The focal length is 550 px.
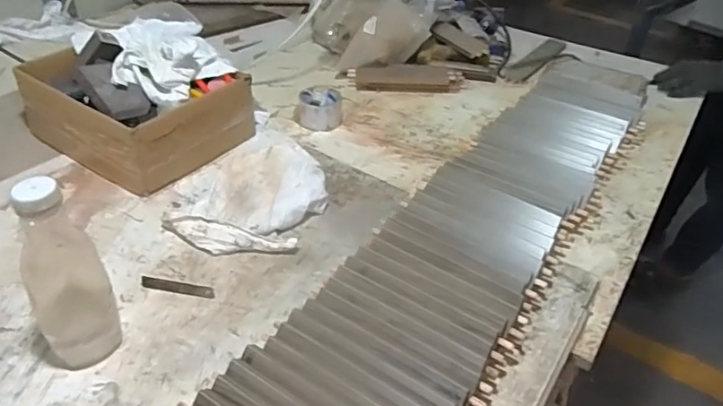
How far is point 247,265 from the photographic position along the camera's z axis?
0.768 m

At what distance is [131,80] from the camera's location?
0.883 meters

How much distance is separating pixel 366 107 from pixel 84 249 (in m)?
0.713

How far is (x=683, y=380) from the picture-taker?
1.767 metres

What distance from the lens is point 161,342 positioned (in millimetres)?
671

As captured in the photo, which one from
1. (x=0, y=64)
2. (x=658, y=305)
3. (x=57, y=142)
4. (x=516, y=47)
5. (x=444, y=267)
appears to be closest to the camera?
(x=444, y=267)

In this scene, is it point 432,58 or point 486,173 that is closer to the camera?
point 486,173

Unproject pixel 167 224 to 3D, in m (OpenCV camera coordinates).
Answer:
(-0.282, 0.029, 0.814)

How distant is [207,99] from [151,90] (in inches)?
3.72

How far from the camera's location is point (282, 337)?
0.617 metres

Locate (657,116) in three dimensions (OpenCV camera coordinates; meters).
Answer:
(0.645, -0.189, 1.185)

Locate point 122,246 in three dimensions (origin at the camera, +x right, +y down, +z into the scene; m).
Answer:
(-0.335, 0.060, 0.788)

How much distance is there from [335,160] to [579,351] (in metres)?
0.502

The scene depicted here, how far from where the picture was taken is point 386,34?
1169 mm

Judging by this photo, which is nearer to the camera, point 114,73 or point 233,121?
point 114,73

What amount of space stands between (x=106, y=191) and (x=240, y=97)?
0.266m

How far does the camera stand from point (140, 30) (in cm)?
95.6

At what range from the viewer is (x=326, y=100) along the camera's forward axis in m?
1.075

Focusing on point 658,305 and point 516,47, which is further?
point 658,305

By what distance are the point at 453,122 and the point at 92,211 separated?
0.697 m

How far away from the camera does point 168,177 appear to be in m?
0.898

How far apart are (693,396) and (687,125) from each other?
0.949 meters

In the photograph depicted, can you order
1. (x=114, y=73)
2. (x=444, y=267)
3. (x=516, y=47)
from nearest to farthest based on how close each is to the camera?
(x=444, y=267) < (x=114, y=73) < (x=516, y=47)
